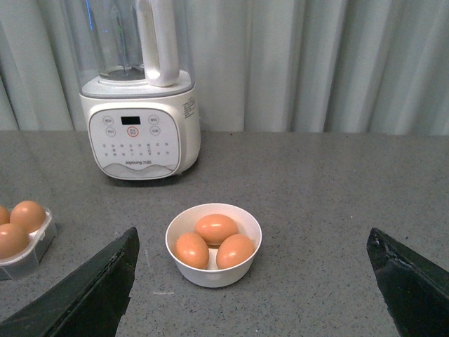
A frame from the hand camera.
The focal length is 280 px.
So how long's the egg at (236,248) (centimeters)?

I make the egg at (236,248) about 4.7 cm.

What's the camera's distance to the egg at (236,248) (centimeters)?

Looks like 33.2 cm.

